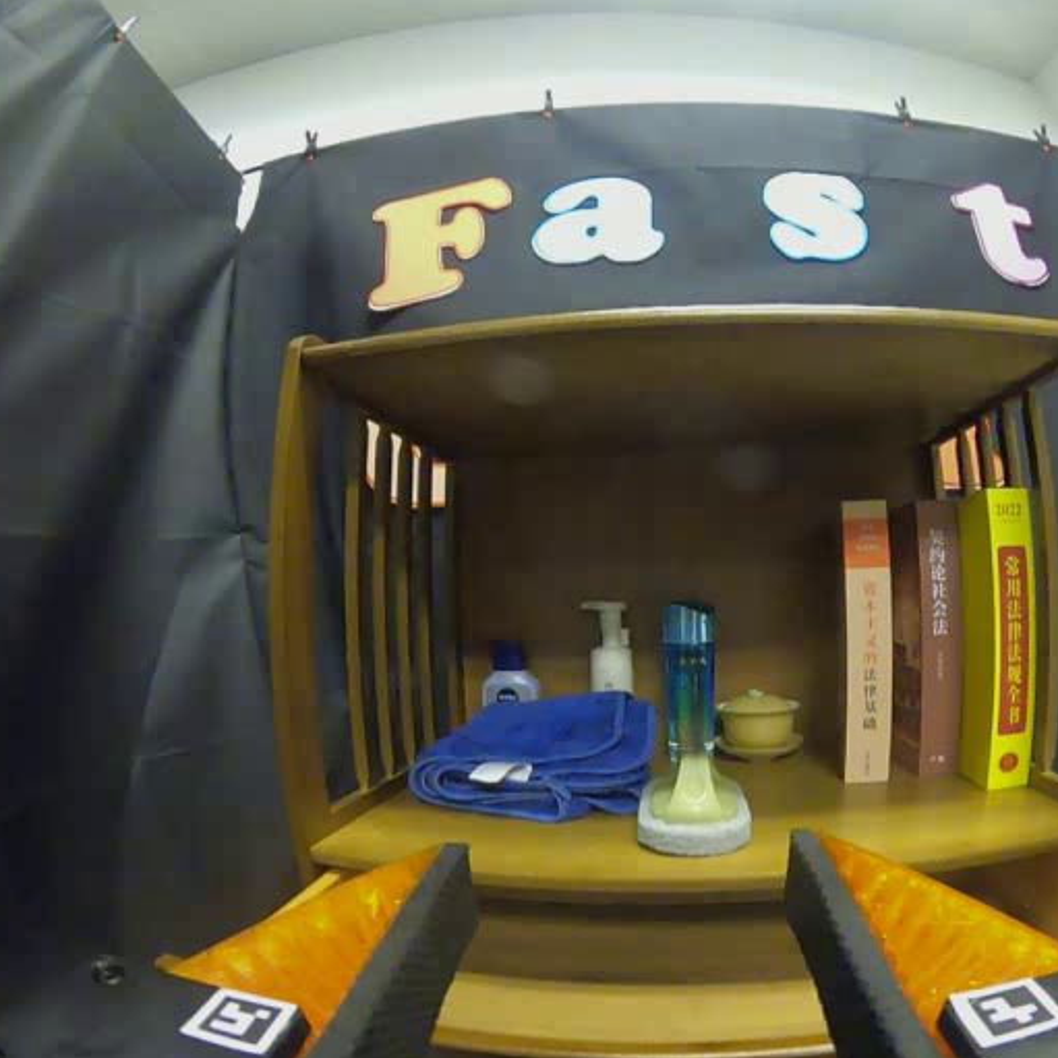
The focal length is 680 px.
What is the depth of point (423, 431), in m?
0.65
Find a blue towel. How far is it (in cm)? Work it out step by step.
Location: (580, 736)
Opposite edges: (411, 771), (659, 749)
Apparent size = √((659 - 411)² + (771 - 749)²) = 249 px
Physical size ≈ 20.5 cm
Depth = focal length · physical size / apparent size = 680 · 20.5 / 249 = 56.0 cm
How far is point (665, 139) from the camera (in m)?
1.29
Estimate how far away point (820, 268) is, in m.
1.15
